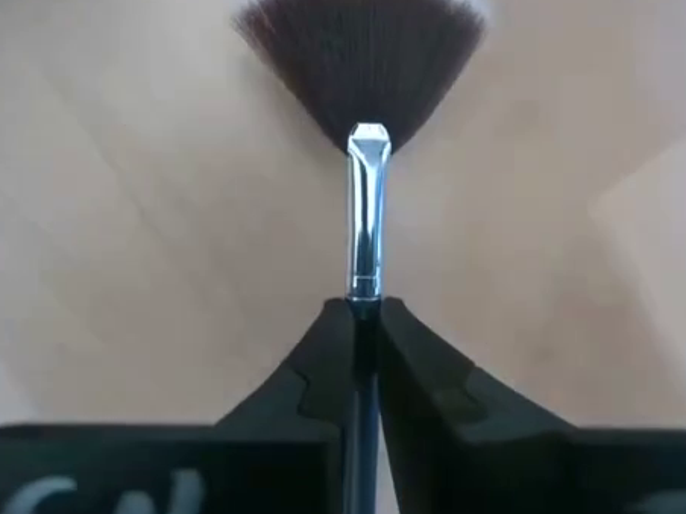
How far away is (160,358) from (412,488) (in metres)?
0.06

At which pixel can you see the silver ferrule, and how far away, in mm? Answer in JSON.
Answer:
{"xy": [363, 206], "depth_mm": 107}

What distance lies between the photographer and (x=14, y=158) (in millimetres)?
104

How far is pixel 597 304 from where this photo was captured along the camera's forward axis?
13.0 centimetres

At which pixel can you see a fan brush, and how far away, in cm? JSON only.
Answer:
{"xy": [363, 47], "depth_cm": 10.7}

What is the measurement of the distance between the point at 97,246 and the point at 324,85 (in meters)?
0.06

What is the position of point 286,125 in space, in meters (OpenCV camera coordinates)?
(-0.013, -0.030, 0.113)

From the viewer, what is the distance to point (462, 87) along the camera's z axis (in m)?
0.12

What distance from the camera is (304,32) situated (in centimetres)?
10.7

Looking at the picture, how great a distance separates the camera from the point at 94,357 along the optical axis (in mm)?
110

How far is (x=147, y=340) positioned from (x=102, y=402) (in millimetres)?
18

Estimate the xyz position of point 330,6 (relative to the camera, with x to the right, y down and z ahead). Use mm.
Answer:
(-3, -54, 106)

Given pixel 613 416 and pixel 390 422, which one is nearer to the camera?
pixel 390 422

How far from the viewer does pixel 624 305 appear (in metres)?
0.13

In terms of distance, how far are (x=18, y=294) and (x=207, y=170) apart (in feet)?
0.16

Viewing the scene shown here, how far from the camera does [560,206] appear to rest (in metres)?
0.13

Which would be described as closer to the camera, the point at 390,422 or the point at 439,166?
the point at 390,422

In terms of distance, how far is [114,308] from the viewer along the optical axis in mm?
110

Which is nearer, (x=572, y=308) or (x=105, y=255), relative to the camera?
(x=105, y=255)
